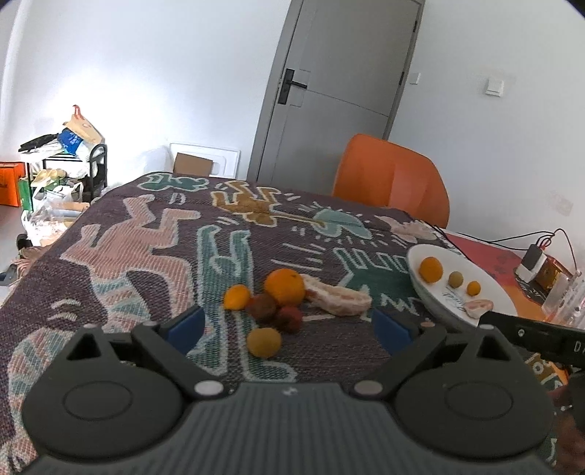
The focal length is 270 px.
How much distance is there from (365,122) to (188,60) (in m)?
1.221

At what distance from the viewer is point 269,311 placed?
235mm

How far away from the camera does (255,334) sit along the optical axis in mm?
204

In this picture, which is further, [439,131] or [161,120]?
[161,120]

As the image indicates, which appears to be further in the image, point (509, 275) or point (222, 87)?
point (222, 87)

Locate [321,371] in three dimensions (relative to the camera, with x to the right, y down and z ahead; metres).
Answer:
(0.027, 0.106, 0.207)

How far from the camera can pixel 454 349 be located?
3.01 inches

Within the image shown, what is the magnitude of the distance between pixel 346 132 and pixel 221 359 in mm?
1761

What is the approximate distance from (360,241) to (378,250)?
3.5 centimetres

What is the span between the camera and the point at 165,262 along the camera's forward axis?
0.267m

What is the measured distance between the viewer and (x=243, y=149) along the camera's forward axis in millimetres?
1642

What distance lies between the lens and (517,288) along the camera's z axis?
0.475 meters

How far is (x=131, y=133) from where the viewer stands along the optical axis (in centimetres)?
144.9

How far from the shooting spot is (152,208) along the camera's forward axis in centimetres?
36.9

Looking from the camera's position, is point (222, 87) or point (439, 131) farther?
point (222, 87)

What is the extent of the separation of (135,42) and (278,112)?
107.6cm

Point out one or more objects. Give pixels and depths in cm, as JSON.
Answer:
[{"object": "small orange fruit", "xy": [237, 297], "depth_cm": 23.9}, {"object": "pomelo segment", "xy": [338, 300], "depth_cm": 26.9}, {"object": "rack", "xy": [62, 172], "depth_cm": 126.3}, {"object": "grey door", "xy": [336, 88], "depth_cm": 151.5}, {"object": "yellow fruit", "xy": [264, 342], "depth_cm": 20.1}]

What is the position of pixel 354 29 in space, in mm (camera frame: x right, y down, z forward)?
(421, -1383, 1302)
